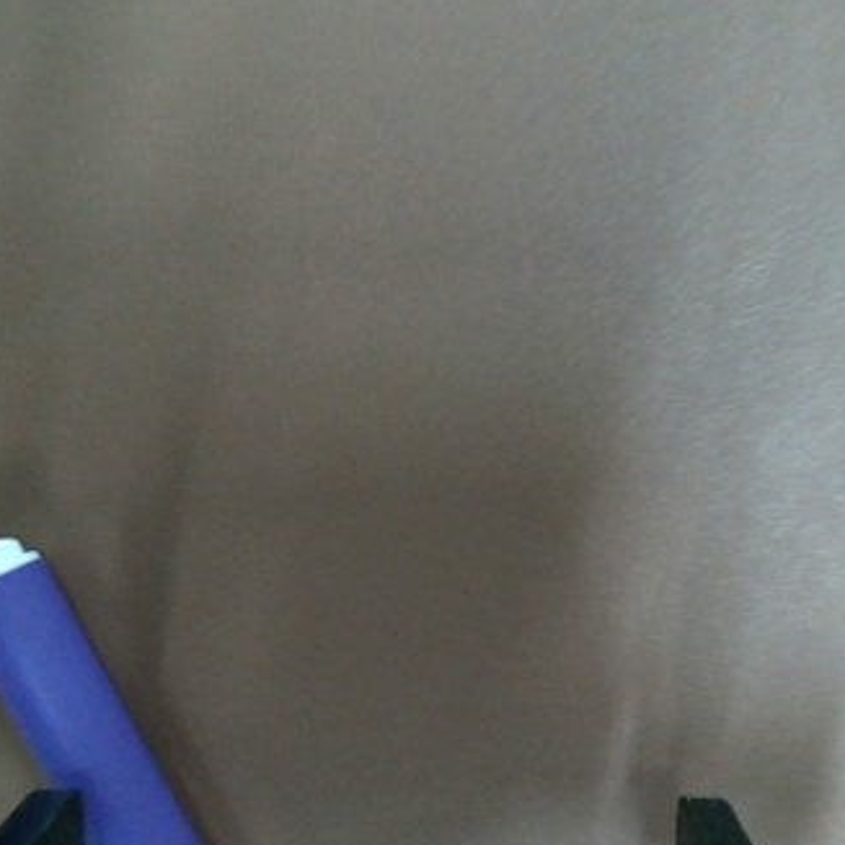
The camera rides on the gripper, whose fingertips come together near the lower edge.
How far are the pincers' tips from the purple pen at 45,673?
Distance from the fingertips to the purple pen at 45,673: 0.059m.
